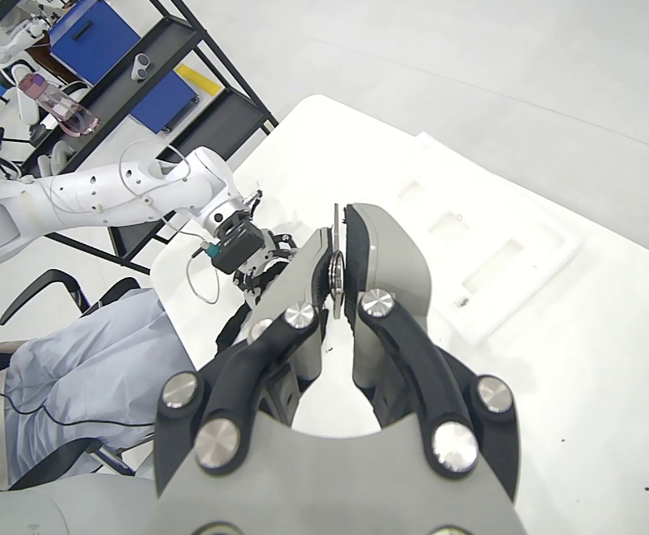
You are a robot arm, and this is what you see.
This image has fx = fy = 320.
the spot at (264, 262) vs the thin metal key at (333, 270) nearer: thin metal key at (333, 270)
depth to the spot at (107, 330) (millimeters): 846
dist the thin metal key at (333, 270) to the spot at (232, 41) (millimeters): 2839
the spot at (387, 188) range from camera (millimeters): 528
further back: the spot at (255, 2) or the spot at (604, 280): spot at (255, 2)
